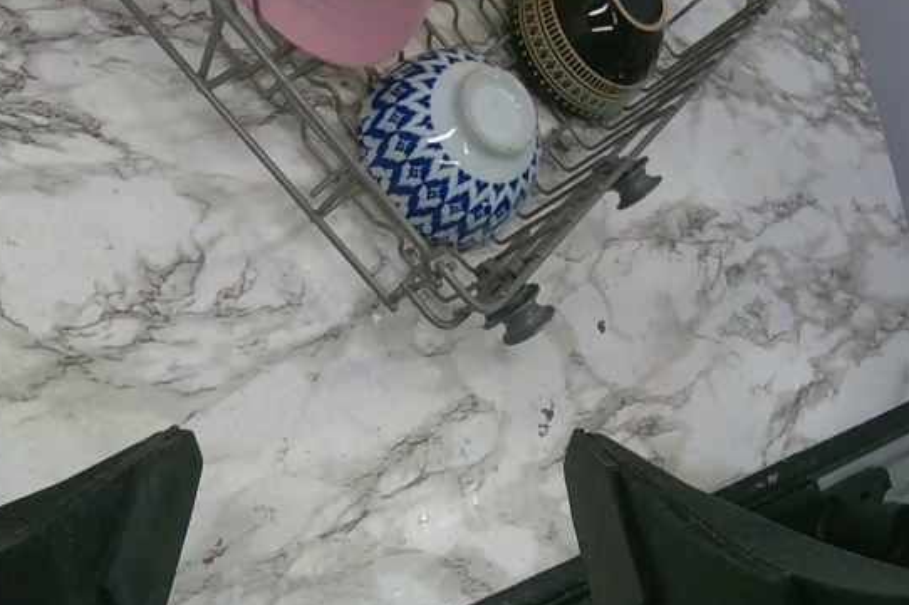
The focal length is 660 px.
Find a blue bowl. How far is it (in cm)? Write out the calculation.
Position in the image: (450, 146)
Endpoints: (387, 74), (518, 205)
Size in the image = sqrt((518 - 387)**2 + (205 - 74)**2) = 185 px
Real size ~ 10.2 cm
Depth = focal length * real size / size in the image = 660 * 10.2 / 185 = 36.4 cm
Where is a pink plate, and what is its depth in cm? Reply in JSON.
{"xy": [349, 9], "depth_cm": 32.7}
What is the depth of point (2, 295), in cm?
29.5
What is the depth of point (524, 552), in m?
0.405
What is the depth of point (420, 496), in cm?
37.8
